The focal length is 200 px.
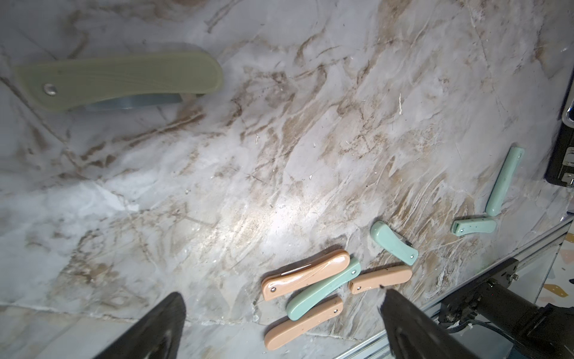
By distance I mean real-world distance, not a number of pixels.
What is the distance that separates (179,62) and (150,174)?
7.1 cm

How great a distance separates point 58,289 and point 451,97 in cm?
37.5

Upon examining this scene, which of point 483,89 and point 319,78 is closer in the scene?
point 319,78

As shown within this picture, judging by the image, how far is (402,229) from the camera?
0.251 meters

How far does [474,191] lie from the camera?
279 millimetres

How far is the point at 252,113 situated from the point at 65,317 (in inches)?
7.76

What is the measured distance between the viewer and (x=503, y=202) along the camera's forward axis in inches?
11.72

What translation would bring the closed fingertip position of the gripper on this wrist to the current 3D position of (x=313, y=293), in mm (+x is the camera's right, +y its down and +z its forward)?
(32, 57, 121)

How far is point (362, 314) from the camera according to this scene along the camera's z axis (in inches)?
10.93

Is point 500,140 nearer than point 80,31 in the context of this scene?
No

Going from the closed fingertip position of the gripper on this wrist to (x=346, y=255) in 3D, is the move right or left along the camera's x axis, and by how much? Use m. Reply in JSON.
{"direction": "right", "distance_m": 0.067}

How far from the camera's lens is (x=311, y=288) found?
0.721ft

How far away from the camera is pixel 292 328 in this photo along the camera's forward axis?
0.725 feet

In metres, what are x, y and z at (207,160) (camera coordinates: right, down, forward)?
(-0.056, -0.017, 0.148)

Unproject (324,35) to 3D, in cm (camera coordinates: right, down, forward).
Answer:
(3.1, -10.5, 14.9)

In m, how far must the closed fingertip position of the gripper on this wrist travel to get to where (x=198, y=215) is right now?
0.096

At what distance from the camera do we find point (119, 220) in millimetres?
141

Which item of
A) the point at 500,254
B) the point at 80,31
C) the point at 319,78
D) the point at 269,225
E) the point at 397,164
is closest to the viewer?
the point at 80,31

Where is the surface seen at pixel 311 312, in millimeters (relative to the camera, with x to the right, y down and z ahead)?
(32, 135, 231)

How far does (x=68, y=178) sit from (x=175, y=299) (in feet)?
0.346

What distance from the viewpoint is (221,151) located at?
150 millimetres

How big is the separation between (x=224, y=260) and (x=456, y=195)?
300 millimetres

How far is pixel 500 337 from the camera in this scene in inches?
20.96

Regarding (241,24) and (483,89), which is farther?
(483,89)

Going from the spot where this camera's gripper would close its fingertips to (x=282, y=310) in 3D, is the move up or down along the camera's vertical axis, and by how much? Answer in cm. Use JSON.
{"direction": "down", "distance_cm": 7.8}

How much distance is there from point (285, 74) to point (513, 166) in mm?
346

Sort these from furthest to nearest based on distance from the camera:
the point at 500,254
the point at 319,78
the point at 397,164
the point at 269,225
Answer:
the point at 500,254, the point at 397,164, the point at 269,225, the point at 319,78
